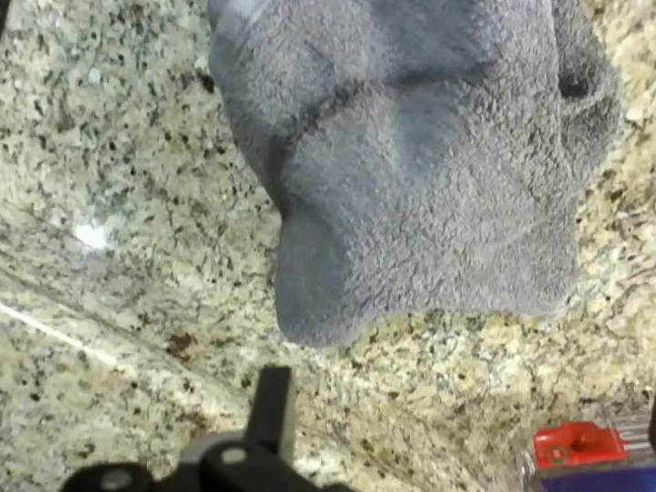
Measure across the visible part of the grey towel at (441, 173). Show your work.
True size ≈ 18.5 cm
Opposite edges: (255, 173), (592, 173)
Size in pixels = 592 - 255 = 337 px
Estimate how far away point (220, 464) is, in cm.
11.2
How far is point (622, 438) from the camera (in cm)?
49.2
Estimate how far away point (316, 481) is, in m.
0.44
